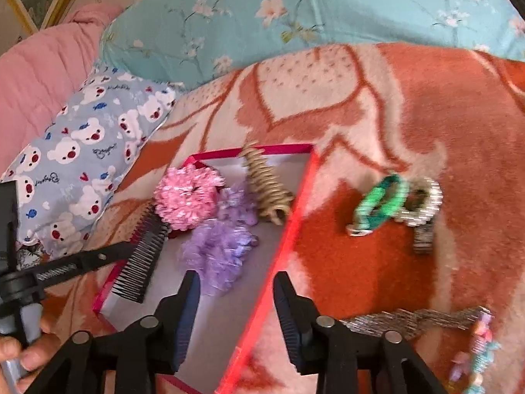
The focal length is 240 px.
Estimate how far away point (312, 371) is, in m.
0.066
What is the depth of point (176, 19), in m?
0.392
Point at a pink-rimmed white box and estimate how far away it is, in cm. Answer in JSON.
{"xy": [298, 217], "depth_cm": 23.1}
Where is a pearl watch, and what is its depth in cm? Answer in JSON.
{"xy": [422, 210], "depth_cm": 17.8}
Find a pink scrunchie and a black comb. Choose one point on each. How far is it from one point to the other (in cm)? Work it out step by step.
Pink scrunchie: pixel (187, 198), depth ≈ 28.5 cm
Black comb: pixel (142, 260), depth ≈ 28.9 cm
Gap across the image ≈ 9.9 cm
Depth gap = 28.9 − 28.5 = 0.4 cm
Straight-line distance = √(gap across the image² + depth gap²) = √(9.9² + 0.4²) = 9.9 cm
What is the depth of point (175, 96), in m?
0.575
